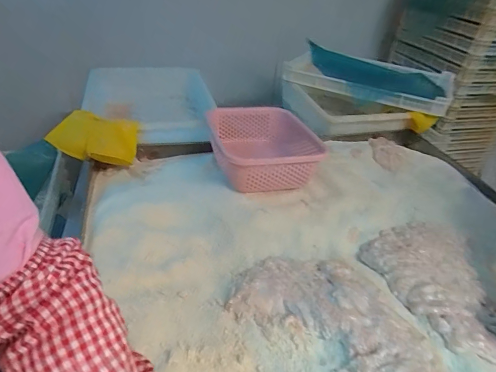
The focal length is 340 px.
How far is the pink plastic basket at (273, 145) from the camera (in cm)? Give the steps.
Edge pixels: (212, 148), (326, 148)
Physical size ~ 26.0 cm
Size in pixels = 326 - 212 = 114 px
Distance = focal length * physical size / size in pixels = 340 * 26.0 / 114 = 77.5 cm
